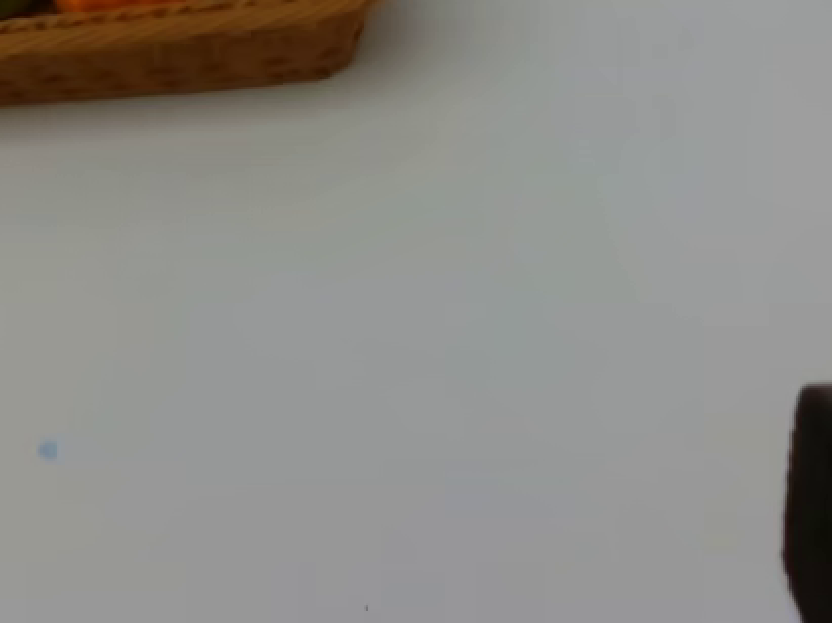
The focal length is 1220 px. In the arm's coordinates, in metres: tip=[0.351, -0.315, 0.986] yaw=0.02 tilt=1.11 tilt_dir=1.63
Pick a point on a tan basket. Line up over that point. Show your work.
Tan basket: at (73, 61)
Spot straight below the gripper: below the picture
Offset right in the picture: about -0.125 m
Offset up in the picture: about 0.314 m
Picture right, in the arm's axes = (cos(yaw), sin(yaw)) = (cos(0.02), sin(0.02)) = (1.000, 0.020)
Picture up, in the arm's axes = (-sin(yaw), cos(yaw)) = (-0.020, 1.000)
Move = offset right * picture right + offset up * picture up = -0.125 * (1.000, 0.020) + 0.314 * (-0.020, 1.000) = (-0.131, 0.311) m
New position = tip + move = (0.351, -0.315) + (-0.131, 0.311) = (0.220, -0.004) m
Length of the move = sqrt((-0.131)^2 + 0.311^2) = 0.337 m
Already lined up (within 0.02 m)? 0.337 >= 0.02, so no
